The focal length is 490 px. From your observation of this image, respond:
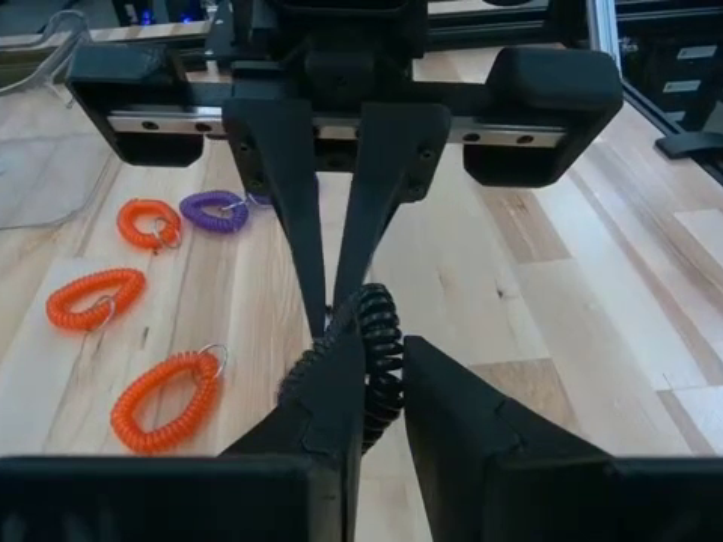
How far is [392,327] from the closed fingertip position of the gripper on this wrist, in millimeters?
8

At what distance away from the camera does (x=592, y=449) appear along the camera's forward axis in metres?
0.062

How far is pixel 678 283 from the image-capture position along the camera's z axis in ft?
1.034

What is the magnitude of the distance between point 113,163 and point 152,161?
28.8 cm

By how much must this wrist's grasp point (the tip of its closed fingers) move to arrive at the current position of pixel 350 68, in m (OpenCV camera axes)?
(-0.009, -0.091, 0.060)

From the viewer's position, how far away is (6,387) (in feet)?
0.878

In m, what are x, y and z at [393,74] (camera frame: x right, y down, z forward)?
(0.012, -0.071, 0.178)

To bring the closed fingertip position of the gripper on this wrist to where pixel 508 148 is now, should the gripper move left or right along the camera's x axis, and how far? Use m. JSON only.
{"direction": "right", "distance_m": 0.051}

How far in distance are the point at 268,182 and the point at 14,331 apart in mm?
235

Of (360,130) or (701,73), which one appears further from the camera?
(701,73)

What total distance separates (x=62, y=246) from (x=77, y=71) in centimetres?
23.4

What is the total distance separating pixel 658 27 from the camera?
1.989 ft

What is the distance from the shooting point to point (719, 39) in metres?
0.622

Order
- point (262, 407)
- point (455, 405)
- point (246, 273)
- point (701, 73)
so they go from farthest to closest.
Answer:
point (701, 73), point (246, 273), point (262, 407), point (455, 405)

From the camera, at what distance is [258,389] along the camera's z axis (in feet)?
0.870

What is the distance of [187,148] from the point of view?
195 mm

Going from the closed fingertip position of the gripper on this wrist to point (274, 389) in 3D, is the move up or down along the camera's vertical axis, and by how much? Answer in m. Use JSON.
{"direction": "down", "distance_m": 0.045}

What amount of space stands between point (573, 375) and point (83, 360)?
0.918ft

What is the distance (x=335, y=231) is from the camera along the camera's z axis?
0.367 metres

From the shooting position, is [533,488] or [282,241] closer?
[533,488]

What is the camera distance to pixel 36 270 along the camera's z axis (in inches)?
13.27

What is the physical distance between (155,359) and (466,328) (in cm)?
18.4

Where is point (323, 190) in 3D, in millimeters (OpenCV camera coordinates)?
(-32, -67, 407)

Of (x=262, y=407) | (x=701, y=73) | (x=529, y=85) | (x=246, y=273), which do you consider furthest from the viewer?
(x=701, y=73)

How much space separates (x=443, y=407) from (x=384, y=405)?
1.13 inches

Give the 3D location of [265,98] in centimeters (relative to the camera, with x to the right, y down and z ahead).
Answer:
(-3.4, -6.1, 17.2)

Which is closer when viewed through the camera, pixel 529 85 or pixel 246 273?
pixel 529 85
